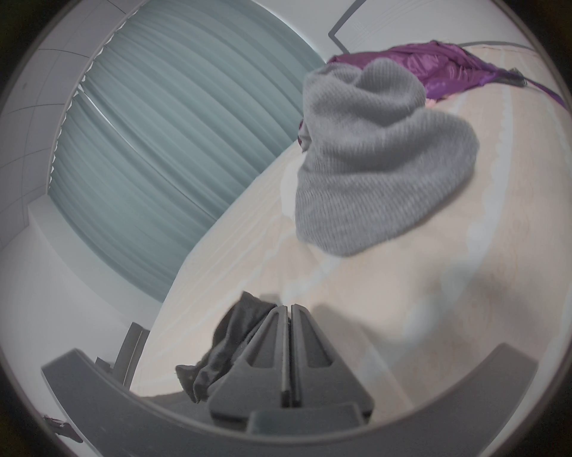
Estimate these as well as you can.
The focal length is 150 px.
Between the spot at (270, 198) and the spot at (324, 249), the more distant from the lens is the spot at (270, 198).
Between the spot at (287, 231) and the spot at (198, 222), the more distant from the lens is the spot at (198, 222).
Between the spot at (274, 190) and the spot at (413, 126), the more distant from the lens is the spot at (274, 190).
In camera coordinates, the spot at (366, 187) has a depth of 0.09 meters.
